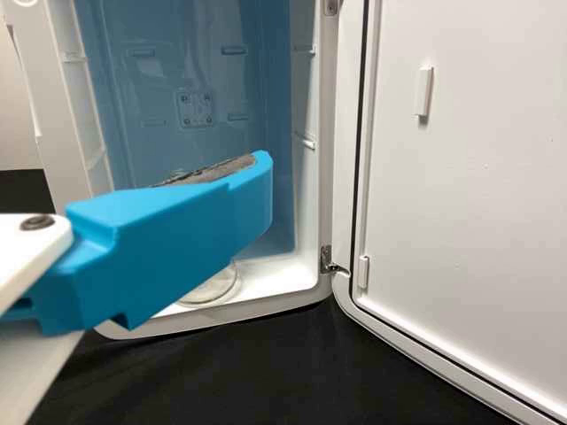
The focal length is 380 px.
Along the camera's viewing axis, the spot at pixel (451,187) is 29.0 centimeters out.
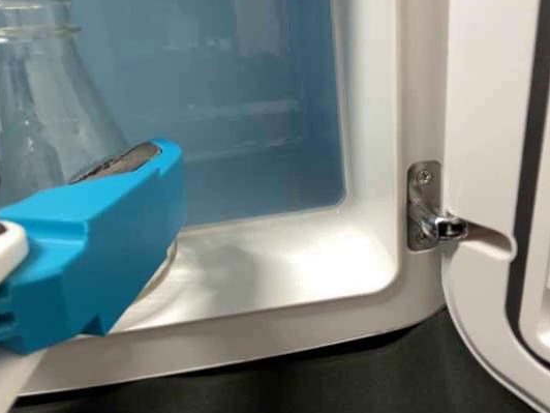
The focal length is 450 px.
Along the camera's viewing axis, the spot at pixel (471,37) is 13.0 centimeters out.
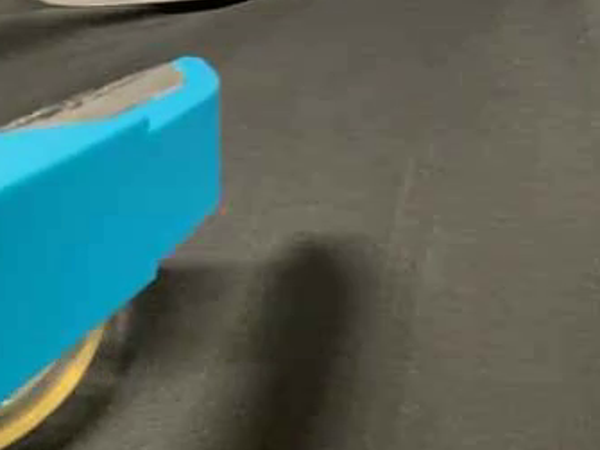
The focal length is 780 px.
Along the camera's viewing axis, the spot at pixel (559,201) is 21.9 centimeters out.
